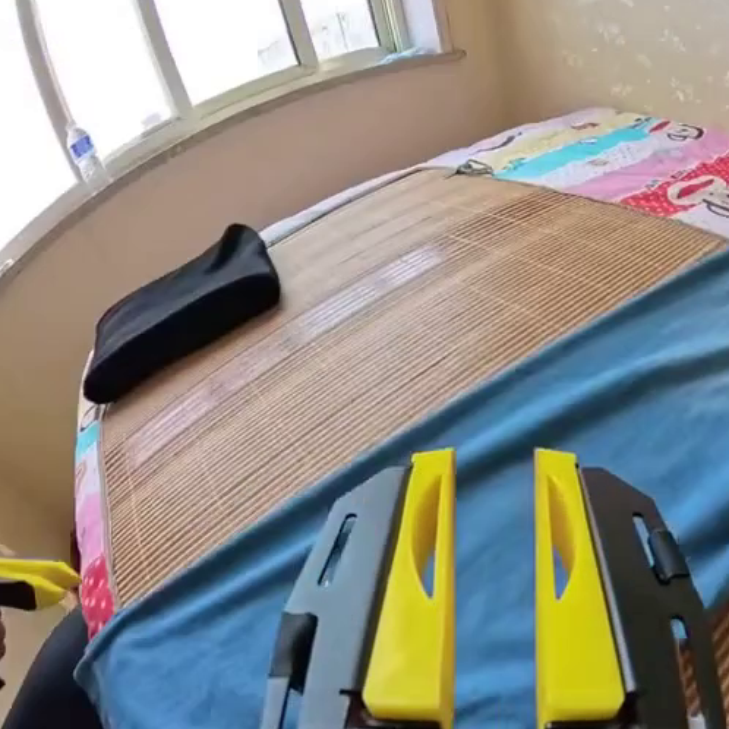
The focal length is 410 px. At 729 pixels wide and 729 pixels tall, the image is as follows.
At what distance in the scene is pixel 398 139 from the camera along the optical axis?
140.6cm

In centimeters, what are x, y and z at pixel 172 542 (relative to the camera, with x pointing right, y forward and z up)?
(-19.4, 36.0, -15.5)

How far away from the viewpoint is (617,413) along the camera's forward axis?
0.902 ft

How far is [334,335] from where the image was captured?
50.8 cm

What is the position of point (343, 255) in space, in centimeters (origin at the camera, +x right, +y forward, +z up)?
(-3.9, 69.1, 17.9)

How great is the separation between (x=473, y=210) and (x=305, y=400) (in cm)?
45.5

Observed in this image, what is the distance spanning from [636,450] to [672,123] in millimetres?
1259

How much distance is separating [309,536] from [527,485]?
16.9 centimetres

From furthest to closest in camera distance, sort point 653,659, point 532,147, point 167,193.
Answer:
point 167,193
point 532,147
point 653,659

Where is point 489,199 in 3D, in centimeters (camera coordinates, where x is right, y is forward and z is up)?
(20.4, 69.7, 30.0)

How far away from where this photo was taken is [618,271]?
0.423 meters

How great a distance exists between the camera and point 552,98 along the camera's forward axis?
1.325 m

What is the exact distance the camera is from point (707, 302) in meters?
0.334

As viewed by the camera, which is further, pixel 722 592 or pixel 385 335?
pixel 385 335

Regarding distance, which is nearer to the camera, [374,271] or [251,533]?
[251,533]

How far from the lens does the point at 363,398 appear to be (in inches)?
15.77

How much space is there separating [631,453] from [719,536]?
0.088m

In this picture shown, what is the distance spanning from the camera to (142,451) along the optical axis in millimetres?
503

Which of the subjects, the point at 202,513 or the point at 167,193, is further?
the point at 167,193

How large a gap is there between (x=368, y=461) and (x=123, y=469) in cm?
35.9

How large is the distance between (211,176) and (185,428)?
1.008 metres

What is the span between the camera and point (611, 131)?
942 mm

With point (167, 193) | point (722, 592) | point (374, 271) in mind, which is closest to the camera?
point (722, 592)
